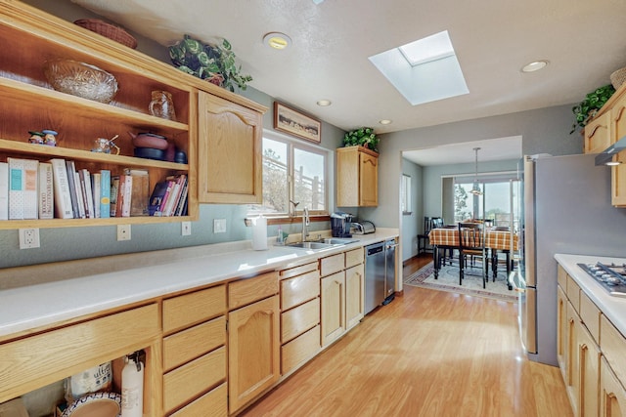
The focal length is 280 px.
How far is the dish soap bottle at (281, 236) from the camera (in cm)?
267.8
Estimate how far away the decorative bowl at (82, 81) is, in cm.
129.4
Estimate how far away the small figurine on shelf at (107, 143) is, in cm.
143.5
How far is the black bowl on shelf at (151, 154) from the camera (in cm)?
157.9
